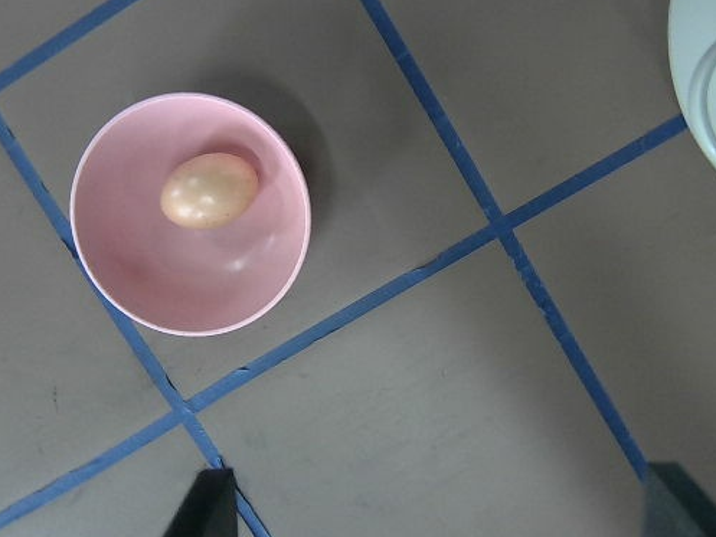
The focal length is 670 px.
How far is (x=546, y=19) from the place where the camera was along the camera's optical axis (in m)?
0.39

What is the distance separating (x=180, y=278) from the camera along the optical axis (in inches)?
16.33

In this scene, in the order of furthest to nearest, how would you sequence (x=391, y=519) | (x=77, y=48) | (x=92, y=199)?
(x=391, y=519) → (x=77, y=48) → (x=92, y=199)

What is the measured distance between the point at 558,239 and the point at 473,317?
7.2 cm

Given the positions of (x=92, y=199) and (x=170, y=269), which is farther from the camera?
(x=170, y=269)

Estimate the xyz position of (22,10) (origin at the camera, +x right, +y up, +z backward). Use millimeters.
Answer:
(-207, 159, -412)

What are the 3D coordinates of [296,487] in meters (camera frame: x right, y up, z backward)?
(-0.041, -0.144, -0.448)

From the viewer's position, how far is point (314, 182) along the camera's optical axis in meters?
0.41

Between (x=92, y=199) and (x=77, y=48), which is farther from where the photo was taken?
(x=77, y=48)

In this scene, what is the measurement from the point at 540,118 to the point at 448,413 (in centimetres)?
19.5

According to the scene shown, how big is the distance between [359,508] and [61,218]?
10.62 inches

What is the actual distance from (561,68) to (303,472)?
0.30 m

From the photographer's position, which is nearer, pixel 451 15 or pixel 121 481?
pixel 451 15

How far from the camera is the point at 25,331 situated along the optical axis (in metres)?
0.45

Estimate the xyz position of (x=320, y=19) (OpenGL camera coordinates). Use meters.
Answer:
(-0.023, 0.151, -0.398)

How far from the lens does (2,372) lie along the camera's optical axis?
0.45 m

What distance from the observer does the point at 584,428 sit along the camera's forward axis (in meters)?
0.42

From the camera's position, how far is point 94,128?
42.1 centimetres

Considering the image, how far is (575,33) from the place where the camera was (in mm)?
387

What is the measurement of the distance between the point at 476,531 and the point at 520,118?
0.27 metres

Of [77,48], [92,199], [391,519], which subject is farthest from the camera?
[391,519]

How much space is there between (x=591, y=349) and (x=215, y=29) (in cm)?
30.6

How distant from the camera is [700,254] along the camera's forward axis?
401 millimetres
